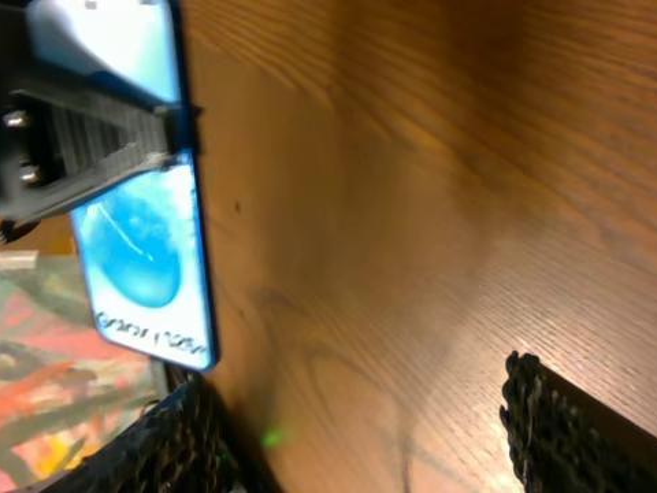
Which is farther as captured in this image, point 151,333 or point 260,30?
point 260,30

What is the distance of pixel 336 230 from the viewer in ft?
1.313

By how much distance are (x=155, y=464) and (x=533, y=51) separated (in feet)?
0.968

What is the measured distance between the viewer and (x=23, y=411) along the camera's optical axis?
100.8cm

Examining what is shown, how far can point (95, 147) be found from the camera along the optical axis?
0.562 ft

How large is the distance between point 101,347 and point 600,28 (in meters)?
1.107

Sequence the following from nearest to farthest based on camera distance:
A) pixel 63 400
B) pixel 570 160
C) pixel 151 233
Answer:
pixel 151 233, pixel 570 160, pixel 63 400

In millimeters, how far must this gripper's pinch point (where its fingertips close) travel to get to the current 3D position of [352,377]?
306

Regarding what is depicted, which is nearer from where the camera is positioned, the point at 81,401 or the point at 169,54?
the point at 169,54

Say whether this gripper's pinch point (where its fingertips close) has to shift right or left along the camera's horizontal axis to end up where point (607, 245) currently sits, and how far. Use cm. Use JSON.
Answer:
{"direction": "right", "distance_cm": 15.3}

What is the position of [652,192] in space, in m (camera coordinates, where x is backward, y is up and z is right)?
(-0.226, 0.028, 0.171)

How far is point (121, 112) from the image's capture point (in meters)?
0.162

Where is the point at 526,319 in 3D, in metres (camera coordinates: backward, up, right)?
(-0.277, -0.046, 0.125)

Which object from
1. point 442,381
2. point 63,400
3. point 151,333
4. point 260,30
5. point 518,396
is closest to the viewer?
point 518,396

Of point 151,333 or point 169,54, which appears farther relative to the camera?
point 151,333

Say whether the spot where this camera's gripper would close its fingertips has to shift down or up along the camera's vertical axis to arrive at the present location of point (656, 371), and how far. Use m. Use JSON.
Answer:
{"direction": "down", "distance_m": 0.032}

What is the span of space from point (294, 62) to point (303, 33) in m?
0.027

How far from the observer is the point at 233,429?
21.12 inches

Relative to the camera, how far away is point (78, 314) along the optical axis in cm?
96.6

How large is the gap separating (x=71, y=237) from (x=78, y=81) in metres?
0.812

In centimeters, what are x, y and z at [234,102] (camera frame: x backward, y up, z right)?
(-51.8, 16.8, -10.9)

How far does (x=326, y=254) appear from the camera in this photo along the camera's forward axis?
41.0cm

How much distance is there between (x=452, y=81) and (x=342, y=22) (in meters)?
0.134

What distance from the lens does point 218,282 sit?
0.555 meters

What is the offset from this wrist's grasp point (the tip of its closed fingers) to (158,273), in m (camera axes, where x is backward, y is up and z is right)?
(-0.100, 0.023, -0.077)

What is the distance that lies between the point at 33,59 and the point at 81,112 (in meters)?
0.031

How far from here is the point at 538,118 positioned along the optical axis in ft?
0.878
